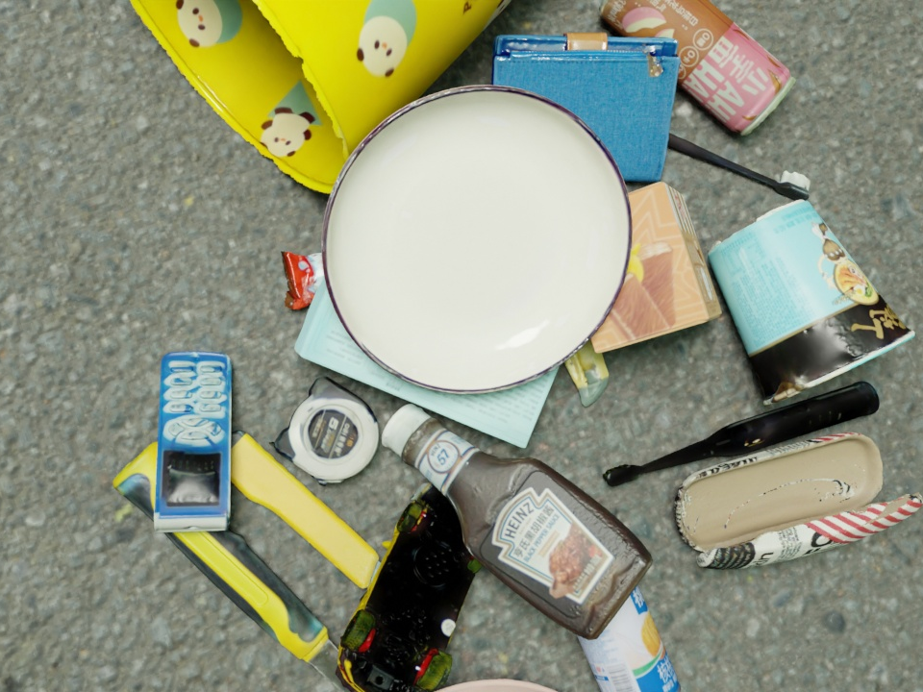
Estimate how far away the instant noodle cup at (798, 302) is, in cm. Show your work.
Edge pixels: (765, 214), (841, 374)
Actual size across the line of sight ≈ 12.7 cm
Size in the image = √((841 − 765)² + (374 − 214)²) = 177 px
Focal length ≈ 880 px
Depth = focal length × actual size / size in the image = 880 × 12.7 / 177 = 63.1 cm
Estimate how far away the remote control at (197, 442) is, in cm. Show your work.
Edge pixels: (194, 351), (191, 531)
Actual size across the line of sight ≈ 12.3 cm
Size in the image = √((194 − 191)² + (531 − 351)²) = 180 px
Depth = focal length × actual size / size in the image = 880 × 12.3 / 180 = 60.1 cm
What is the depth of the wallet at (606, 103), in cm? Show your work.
Edge pixels: (492, 82), (676, 82)
Actual size across the line of sight ≈ 13.4 cm
Size in the image = 676 − 492 = 184 px
Depth = focal length × actual size / size in the image = 880 × 13.4 / 184 = 64.1 cm
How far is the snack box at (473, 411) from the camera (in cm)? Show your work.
Edge pixels: (305, 317), (543, 408)
Actual size across the line of sight ≈ 17.7 cm
Size in the image = √((543 − 305)² + (408 − 317)²) = 255 px
Depth = focal length × actual size / size in the image = 880 × 17.7 / 255 = 61.1 cm
